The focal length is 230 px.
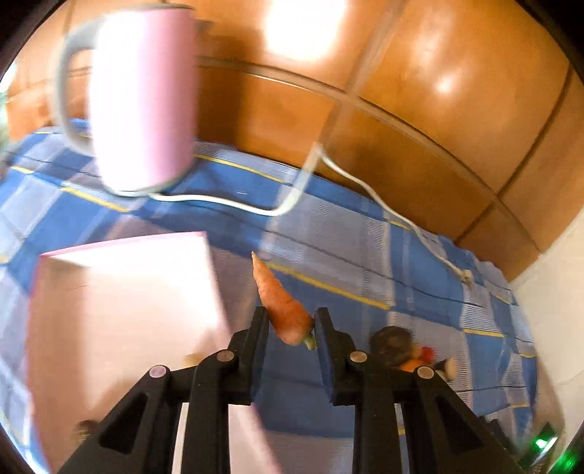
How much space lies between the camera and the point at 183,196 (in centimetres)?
24.5

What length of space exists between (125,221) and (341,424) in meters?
0.31

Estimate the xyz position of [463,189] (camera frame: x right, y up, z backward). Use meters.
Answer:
(0.350, 0.132, -0.339)

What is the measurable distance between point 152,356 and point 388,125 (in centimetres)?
43.0

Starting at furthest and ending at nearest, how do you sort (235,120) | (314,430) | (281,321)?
(235,120) > (314,430) > (281,321)

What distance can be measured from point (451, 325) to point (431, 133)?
1.045 feet

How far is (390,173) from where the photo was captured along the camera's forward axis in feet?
1.18

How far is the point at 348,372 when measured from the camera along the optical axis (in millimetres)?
70

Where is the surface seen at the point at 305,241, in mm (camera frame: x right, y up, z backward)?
(19, 15, -273)

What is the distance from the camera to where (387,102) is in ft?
0.88

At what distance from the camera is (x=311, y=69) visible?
25.4 cm

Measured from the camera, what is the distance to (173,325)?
6.40 inches

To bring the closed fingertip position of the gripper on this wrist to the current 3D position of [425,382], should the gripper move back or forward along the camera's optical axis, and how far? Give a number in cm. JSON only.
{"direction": "back", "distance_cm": 7.5}

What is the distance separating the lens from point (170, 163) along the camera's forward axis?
234 millimetres

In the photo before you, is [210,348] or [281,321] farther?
[210,348]

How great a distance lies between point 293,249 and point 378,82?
290 millimetres

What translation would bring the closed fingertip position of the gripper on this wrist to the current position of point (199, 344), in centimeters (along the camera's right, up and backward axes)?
(-7.3, -3.8, -3.0)

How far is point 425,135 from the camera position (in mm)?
293

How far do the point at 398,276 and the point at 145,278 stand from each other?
1.030ft

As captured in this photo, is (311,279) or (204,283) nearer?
(204,283)

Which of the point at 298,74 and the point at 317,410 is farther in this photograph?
the point at 298,74

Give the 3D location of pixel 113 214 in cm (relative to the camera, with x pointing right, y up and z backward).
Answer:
(-21.5, 4.9, -20.7)

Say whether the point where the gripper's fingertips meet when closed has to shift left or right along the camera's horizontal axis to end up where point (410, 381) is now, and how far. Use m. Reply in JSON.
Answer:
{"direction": "right", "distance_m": 0.043}

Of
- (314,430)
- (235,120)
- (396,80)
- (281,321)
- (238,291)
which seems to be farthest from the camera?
(235,120)

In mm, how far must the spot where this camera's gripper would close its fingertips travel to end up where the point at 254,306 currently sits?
80

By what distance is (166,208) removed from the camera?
0.23m

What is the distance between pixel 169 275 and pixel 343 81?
35.3cm
